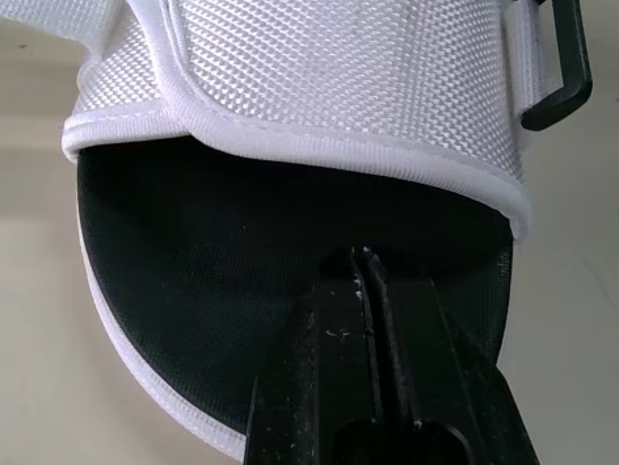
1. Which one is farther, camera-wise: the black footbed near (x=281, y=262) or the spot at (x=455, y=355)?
the black footbed near (x=281, y=262)
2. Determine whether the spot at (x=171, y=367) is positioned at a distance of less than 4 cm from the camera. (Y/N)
N
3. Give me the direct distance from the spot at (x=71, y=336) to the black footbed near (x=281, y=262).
4.6 cm
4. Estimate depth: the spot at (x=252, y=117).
8.7 cm
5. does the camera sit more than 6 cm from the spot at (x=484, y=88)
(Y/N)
Y
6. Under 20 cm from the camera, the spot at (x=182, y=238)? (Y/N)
Y
